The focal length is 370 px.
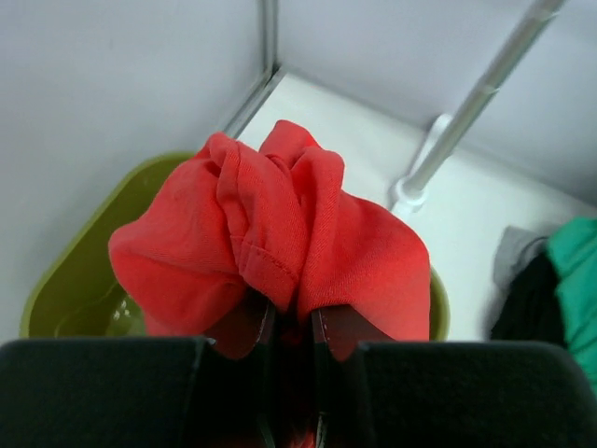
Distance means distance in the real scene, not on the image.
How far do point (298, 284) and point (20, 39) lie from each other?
357 millimetres

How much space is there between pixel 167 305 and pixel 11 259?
0.37 m

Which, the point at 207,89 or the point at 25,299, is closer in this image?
the point at 25,299

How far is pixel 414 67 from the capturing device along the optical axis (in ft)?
2.01

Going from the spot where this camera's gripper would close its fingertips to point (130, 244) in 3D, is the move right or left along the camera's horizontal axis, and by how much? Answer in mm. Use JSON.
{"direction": "left", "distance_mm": 63}

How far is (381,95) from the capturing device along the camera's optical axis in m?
0.69

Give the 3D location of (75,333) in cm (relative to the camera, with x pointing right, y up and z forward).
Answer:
(-25.4, -11.7, 40.8)

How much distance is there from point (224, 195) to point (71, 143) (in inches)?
14.48

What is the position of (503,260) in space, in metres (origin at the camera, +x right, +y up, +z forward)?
(0.317, -0.048, 0.569)

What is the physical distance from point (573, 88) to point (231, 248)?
0.62m

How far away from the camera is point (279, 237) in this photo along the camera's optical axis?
0.11 metres

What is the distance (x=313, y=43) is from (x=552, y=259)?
0.53m

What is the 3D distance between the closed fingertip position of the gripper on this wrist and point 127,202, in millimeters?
332

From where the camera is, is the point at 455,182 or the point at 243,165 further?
the point at 455,182

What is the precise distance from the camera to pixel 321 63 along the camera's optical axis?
697 millimetres

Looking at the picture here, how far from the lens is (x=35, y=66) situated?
0.33 meters

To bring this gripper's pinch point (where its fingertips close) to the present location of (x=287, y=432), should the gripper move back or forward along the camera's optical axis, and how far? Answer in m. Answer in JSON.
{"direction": "back", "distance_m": 0.052}

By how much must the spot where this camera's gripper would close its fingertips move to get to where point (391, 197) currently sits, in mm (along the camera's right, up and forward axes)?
(151, 70, 452)

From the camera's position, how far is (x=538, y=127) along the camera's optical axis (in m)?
0.60

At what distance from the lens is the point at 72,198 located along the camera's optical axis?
436mm

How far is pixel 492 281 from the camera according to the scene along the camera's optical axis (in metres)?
0.56

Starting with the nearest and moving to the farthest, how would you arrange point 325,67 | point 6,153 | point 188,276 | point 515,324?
point 188,276
point 6,153
point 515,324
point 325,67

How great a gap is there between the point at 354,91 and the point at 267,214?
0.66 m

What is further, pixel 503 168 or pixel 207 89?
pixel 503 168

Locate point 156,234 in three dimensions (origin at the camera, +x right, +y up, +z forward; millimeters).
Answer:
(-54, -2, 138)

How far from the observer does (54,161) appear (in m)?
0.39

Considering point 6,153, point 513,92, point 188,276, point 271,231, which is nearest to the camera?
point 271,231
